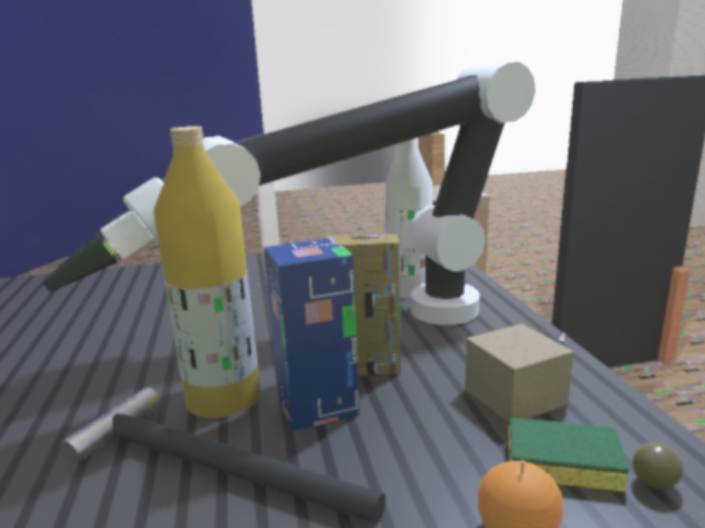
### The sponge located at (570, 453): less than 30 in from camera? Answer yes or no.
Yes

### What distance separates the surface at (394, 273) from the camera, in inches? Tell me briefly.
26.2 in or so.

### Could you work out the distance between the box located at (375, 301) and the sponge located at (570, 453), in inches? Tell me briefly.
About 10.6 in apart.

